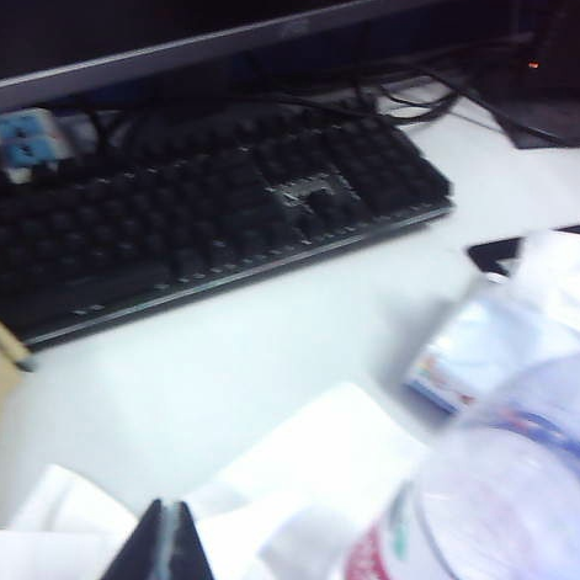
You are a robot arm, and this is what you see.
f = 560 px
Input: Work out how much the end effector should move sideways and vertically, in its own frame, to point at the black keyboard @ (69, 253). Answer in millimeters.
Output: Left 94 mm / down 79 mm
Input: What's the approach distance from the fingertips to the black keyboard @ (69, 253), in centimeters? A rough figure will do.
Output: Approximately 26 cm
